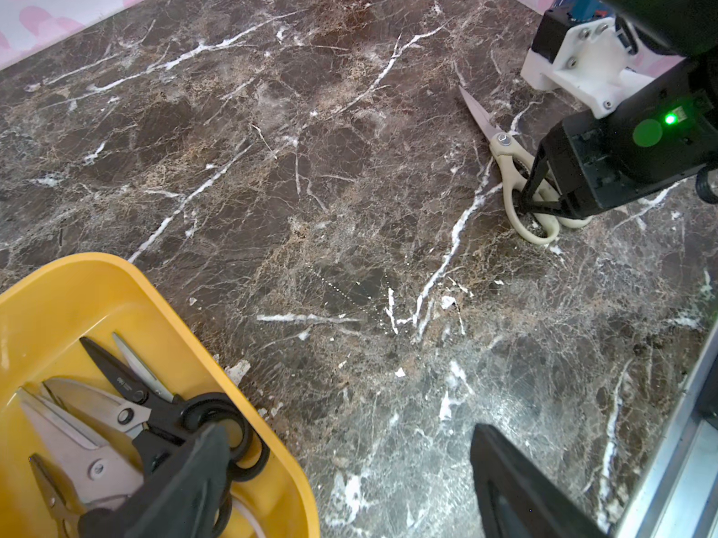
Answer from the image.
In this picture, how far from the camera is pixel (96,226) in mm?
271 mm
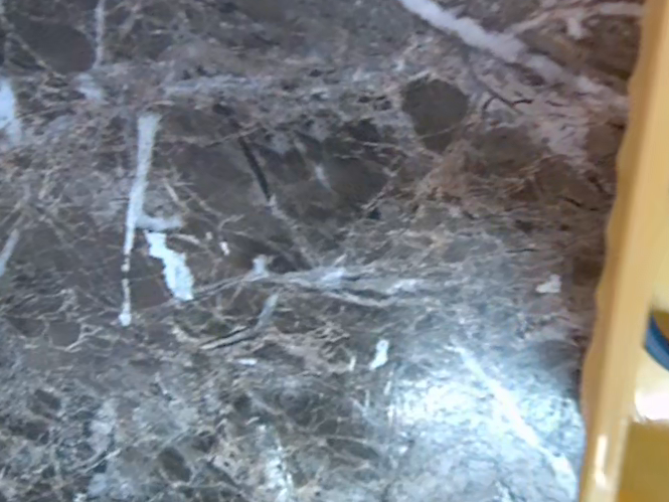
In this picture, how far from the camera is pixel (425,361) in mm?
182 mm
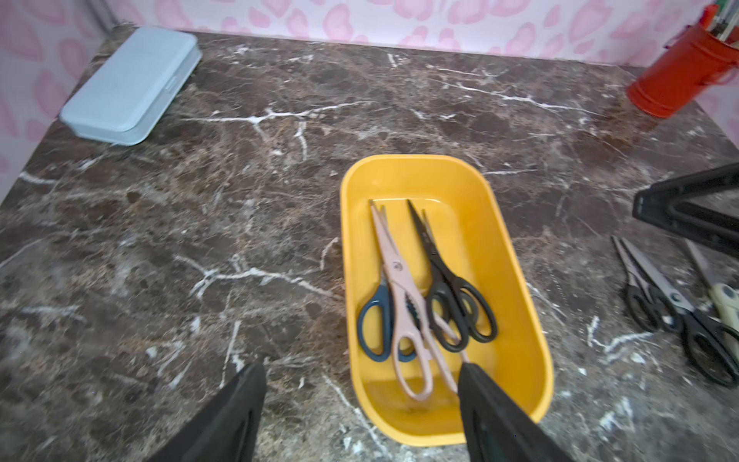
In this picture, how far from the camera is pixel (363,133) in mm?
382 mm
